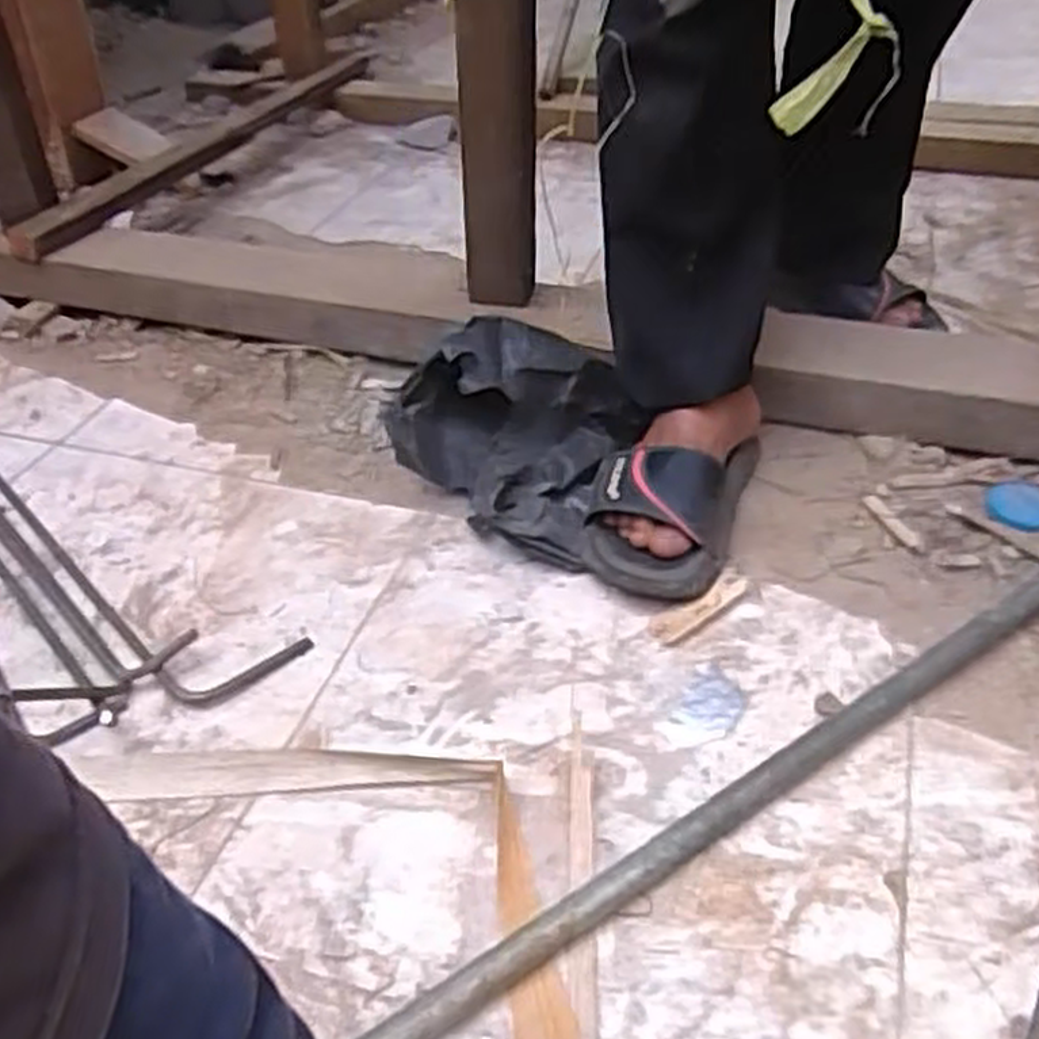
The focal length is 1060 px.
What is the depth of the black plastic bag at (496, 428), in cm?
90.4
